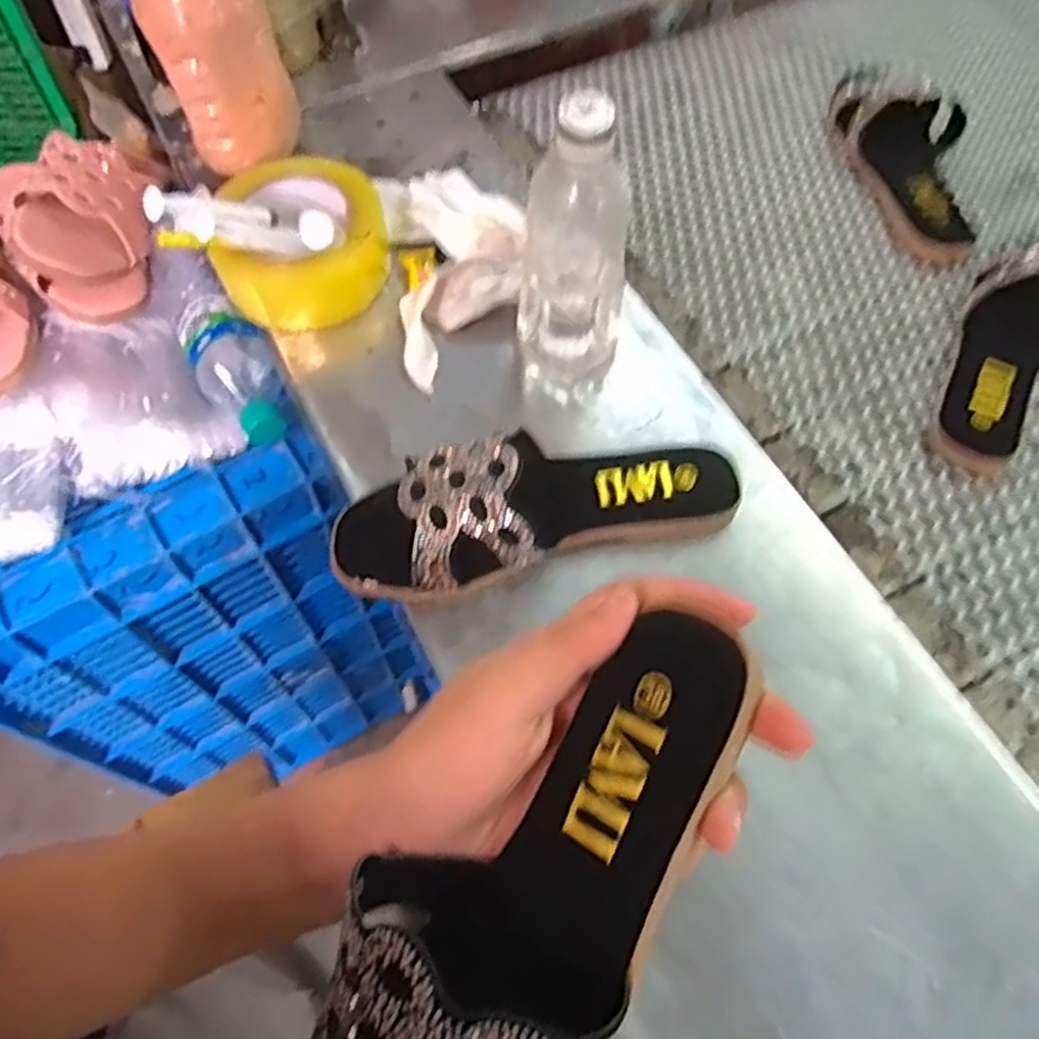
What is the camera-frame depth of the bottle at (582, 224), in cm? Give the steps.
Edge pixels: (590, 87), (562, 399)
Physical size across the view ≈ 18.5 cm
Apparent size = √((590 − 562)² + (399 − 87)²) = 313 px
Focal length ≈ 780 px
Distance from the camera = focal length × physical size ÷ apparent size = 780 × 18.5 ÷ 313 = 46.1 cm
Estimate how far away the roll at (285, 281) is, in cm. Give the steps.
Edge pixels: (205, 249), (391, 249)
Physical size across the view ≈ 13.4 cm
Apparent size = 391 − 205 = 186 px
Distance from the camera = focal length × physical size ÷ apparent size = 780 × 13.4 ÷ 186 = 56.2 cm
